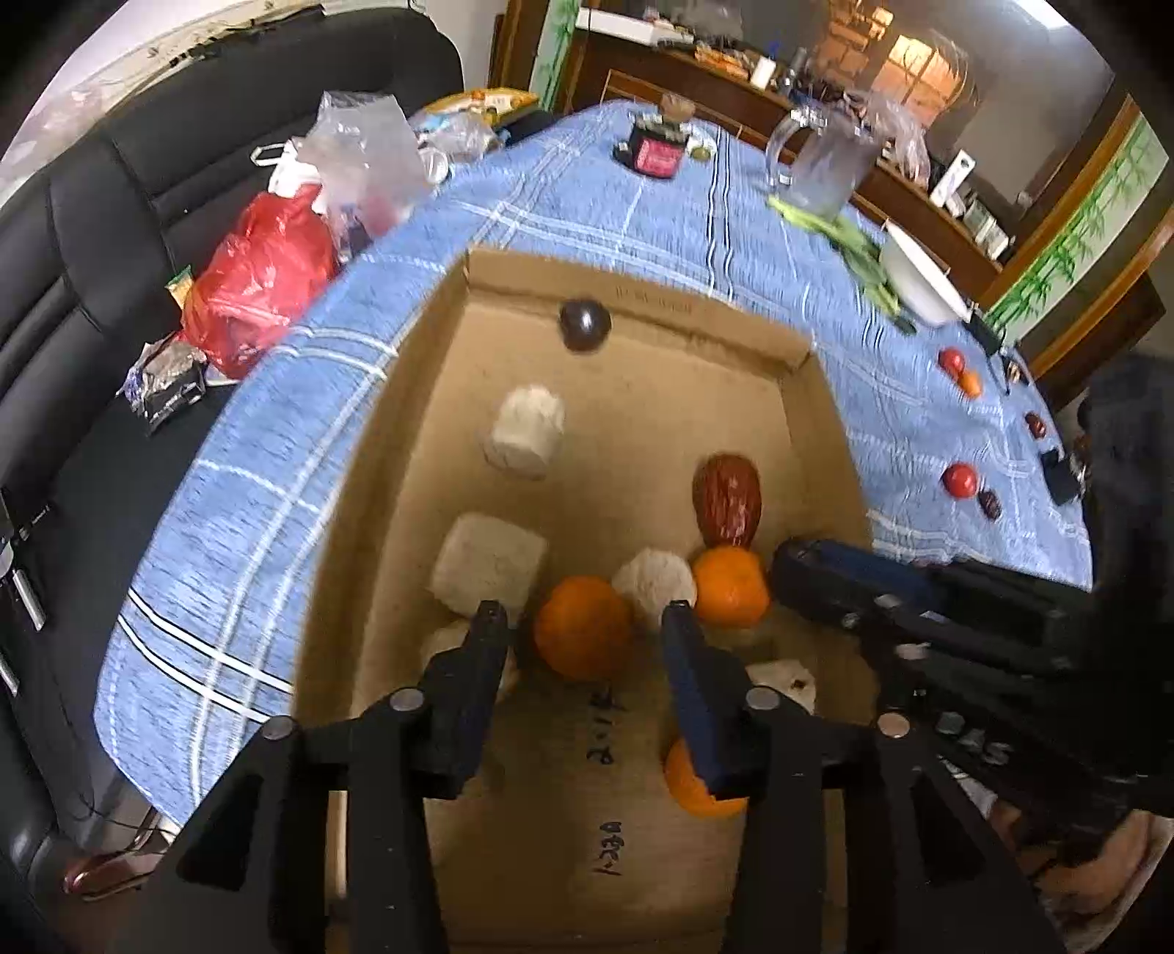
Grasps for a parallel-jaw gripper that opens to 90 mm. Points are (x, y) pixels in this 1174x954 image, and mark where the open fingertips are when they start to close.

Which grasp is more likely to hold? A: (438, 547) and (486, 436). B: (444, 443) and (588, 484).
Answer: B

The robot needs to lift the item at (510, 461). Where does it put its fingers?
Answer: [[467, 426], [578, 462]]

